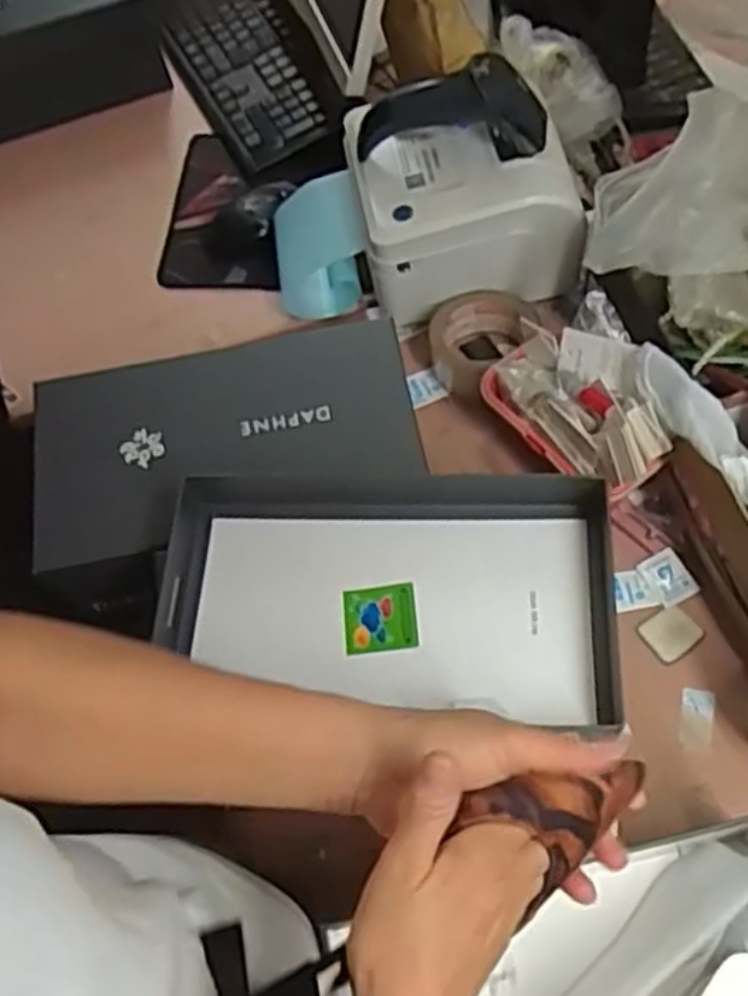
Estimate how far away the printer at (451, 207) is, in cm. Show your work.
Edges: (487, 52), (536, 305)
True size ~ 23.3 cm
Size in pixels = sqrt((536 - 487)**2 + (305 - 52)**2) = 258 px
Focal length ~ 890 px
Depth = focal length * true size / size in pixels = 890 * 23.3 / 258 = 80.4 cm
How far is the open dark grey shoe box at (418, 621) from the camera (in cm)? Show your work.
Edges: (164, 559), (615, 615)
True size ~ 32.5 cm
Size in pixels = sqrt((615 - 164)**2 + (615 - 559)**2) = 454 px
Depth = focal length * true size / size in pixels = 890 * 32.5 / 454 = 63.7 cm
